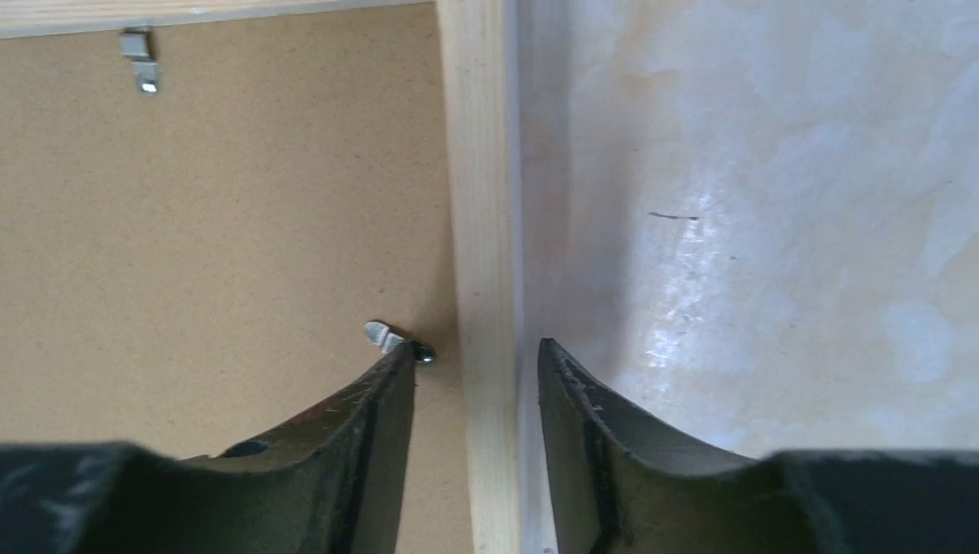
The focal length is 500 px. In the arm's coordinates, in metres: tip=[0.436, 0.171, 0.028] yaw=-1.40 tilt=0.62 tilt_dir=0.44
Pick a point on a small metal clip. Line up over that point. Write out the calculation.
Small metal clip: at (134, 37)
Going straight down, the gripper lands at: (476, 348)
Offset right in the picture ≈ -0.099 m
Offset up in the picture ≈ 0.087 m
Picture right, in the arm's axes = (cos(yaw), sin(yaw)) = (cos(-1.40), sin(-1.40)) = (0.170, -0.985)
Picture up, in the arm's axes = (-sin(yaw), cos(yaw)) = (0.985, 0.170)
Move = offset right · picture right + offset up · picture up = -0.099 · (0.170, -0.985) + 0.087 · (0.985, 0.170) = (0.069, 0.112) m
New position = tip + move = (0.436, 0.171) + (0.069, 0.112) = (0.505, 0.283) m
Distance to move = √(0.069² + 0.112²) = 0.132 m
Lined up already (within 0.02 m)? 0.132 ≥ 0.02, so no
